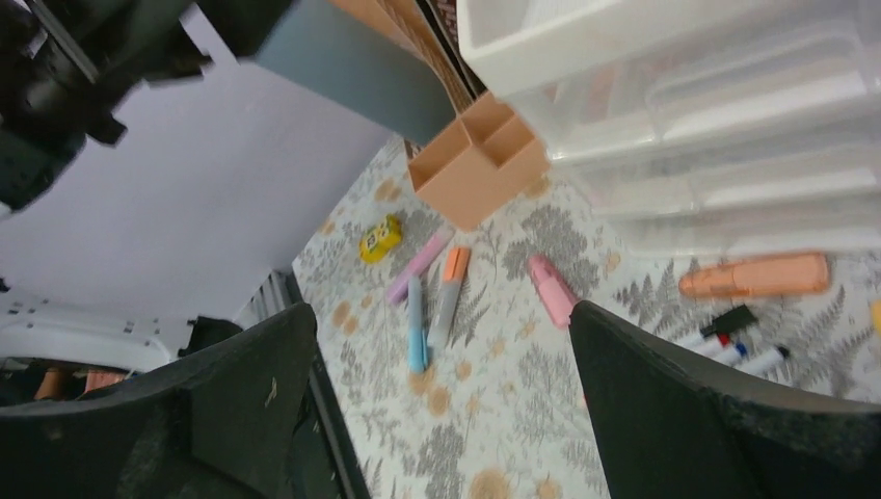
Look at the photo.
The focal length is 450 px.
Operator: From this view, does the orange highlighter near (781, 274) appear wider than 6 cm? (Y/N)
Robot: N
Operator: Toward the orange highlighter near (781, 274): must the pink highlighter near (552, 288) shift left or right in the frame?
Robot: right
